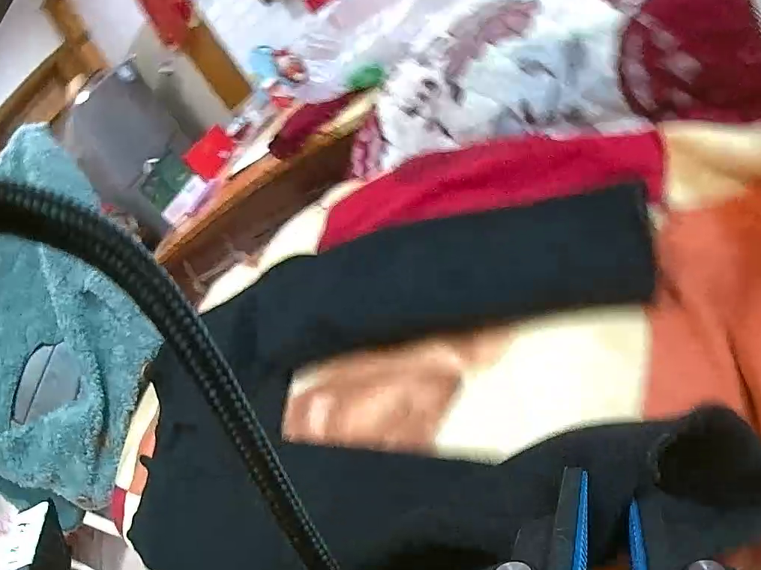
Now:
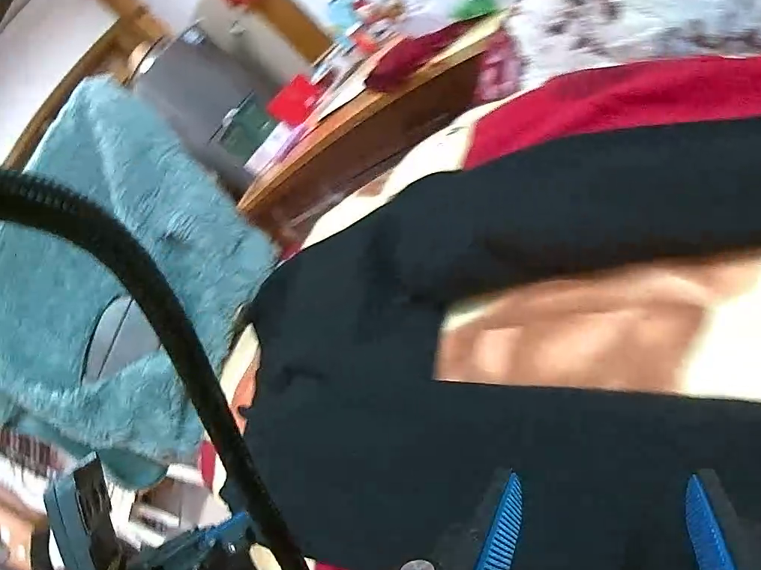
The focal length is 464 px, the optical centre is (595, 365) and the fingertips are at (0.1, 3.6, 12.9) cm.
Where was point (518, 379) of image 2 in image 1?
[331, 440]
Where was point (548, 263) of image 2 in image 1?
[364, 336]
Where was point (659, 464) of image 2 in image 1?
[415, 513]
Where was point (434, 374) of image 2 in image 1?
[281, 433]
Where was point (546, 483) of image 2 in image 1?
[340, 532]
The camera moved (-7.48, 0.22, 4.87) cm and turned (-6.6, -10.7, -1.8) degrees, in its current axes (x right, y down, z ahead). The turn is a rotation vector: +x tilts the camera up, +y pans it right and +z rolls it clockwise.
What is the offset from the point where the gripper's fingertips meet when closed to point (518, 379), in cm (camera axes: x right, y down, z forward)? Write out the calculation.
In image 1: (331, 440)
Lens distortion: too large to triangulate
Depth: about 23.2 cm
Right of the camera = (x - centre x) * depth / focal length = (518 - 595) * 23.2 / 464 = -3.8 cm
Down from the camera = (y - centre y) * depth / focal length = (379 - 365) * 23.2 / 464 = 0.7 cm
Offset = (right, down, depth) - fingertips = (-3.8, 0.7, 23.2) - (0.1, 3.6, 12.9) = (-3.9, -2.9, 10.3) cm
Between the fingers? no
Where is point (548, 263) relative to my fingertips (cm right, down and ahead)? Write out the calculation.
In image 1: (364, 336)
Lens distortion: too large to triangulate
Depth: about 24.3 cm
Right of the camera: about -2.5 cm
Down from the camera: about -5.5 cm
Offset = (right, down, depth) - fingertips = (-2.5, -5.5, 24.3) - (0.1, 3.6, 12.9) = (-2.6, -9.1, 11.4) cm
Between the fingers? no
